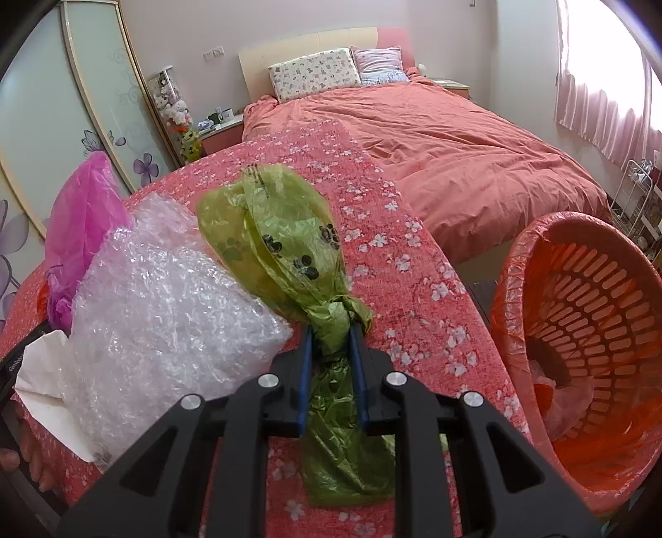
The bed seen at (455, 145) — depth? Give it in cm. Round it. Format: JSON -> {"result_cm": 78}
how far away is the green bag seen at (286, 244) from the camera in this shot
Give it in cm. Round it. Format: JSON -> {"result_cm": 12}
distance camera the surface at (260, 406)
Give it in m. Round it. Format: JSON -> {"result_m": 0.06}
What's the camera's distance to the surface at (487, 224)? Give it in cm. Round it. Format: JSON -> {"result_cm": 51}
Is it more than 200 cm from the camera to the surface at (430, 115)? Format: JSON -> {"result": false}
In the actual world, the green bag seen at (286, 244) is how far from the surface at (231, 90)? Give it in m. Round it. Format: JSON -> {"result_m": 2.34}
